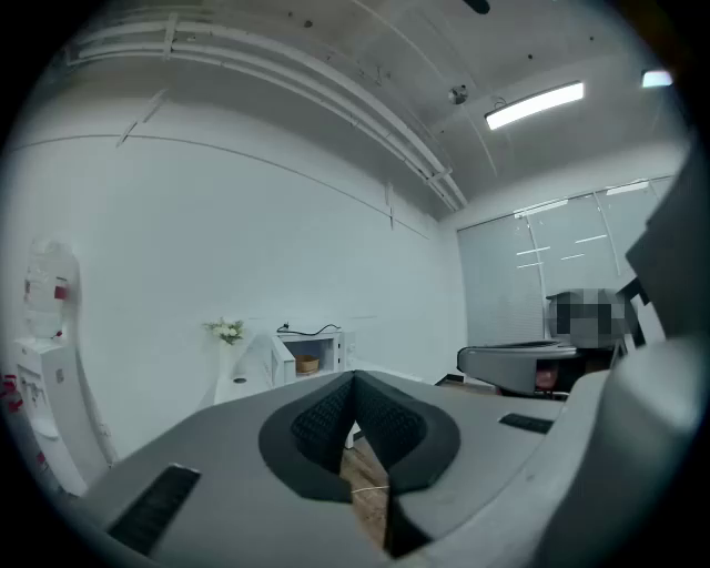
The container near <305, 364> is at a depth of 79 centimeters.
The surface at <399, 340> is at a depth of 166 centimeters.
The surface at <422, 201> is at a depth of 254 centimeters.
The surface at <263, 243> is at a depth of 98 centimeters.
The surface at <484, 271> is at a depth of 218 centimeters.
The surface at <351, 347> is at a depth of 87 centimeters.
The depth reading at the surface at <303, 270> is 113 centimeters.
